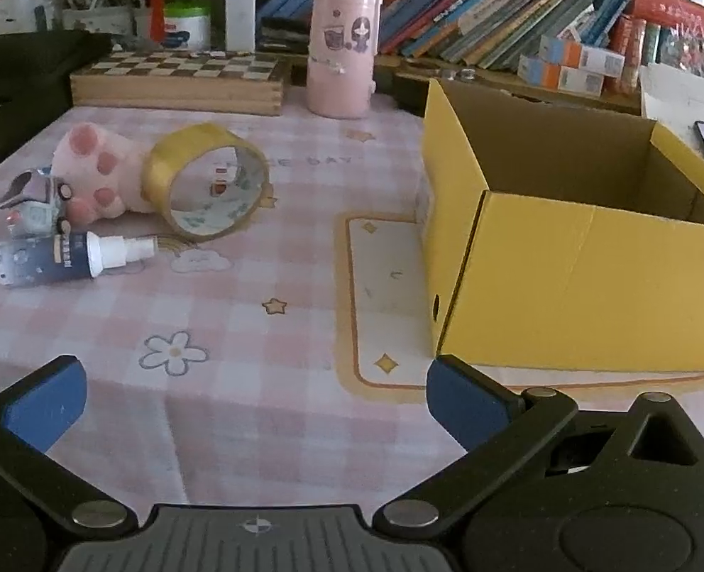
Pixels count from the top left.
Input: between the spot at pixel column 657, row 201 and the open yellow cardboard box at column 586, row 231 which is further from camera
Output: The spot at pixel column 657, row 201.
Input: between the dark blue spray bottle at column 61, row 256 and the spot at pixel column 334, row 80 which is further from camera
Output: The spot at pixel column 334, row 80.
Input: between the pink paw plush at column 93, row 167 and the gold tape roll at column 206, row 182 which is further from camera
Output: The gold tape roll.
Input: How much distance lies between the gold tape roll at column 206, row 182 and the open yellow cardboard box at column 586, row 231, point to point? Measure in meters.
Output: 0.329 m.
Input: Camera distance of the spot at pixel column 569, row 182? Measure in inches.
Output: 18.7 in.
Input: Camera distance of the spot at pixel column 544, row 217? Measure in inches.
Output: 10.4 in.
